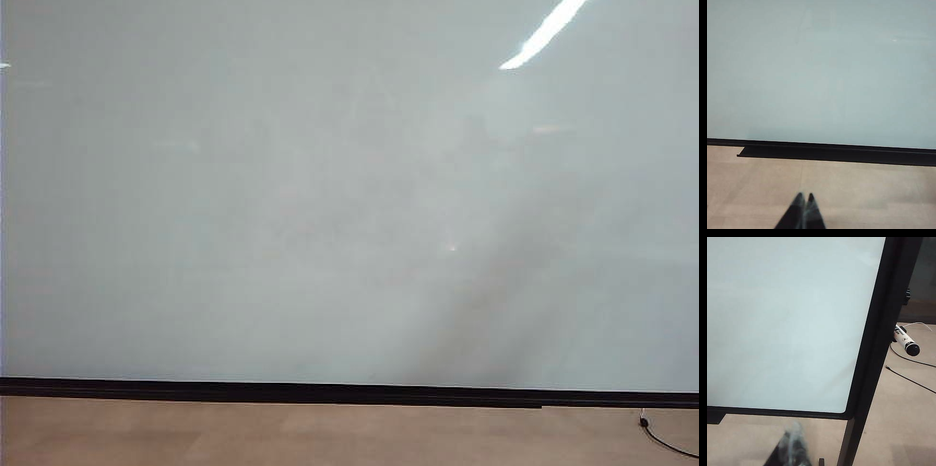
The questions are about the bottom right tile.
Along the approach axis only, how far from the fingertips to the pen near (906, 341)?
~6.9 in

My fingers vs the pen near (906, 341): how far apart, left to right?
right 4.8 in

